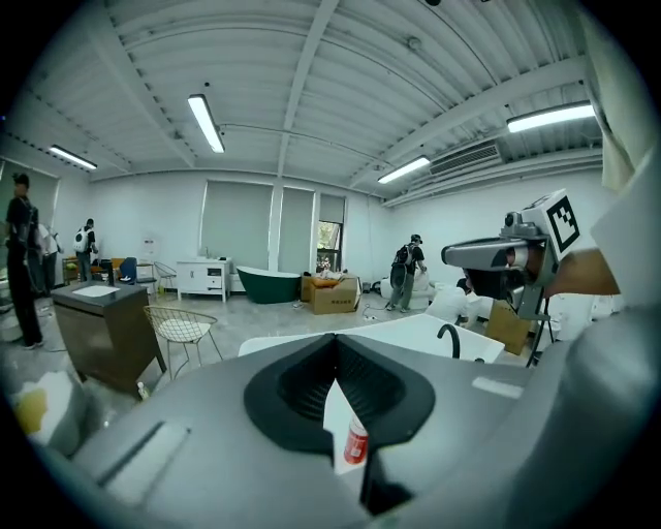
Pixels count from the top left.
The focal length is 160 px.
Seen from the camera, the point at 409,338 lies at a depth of 91.9 centimeters.
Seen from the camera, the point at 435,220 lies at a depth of 306.0 centimeters.
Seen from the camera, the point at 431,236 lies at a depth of 318.8 centimeters.
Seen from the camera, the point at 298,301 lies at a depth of 295.1 centimeters.
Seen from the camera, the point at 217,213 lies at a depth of 271.4 centimeters.
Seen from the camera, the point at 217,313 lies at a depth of 200.3 centimeters.
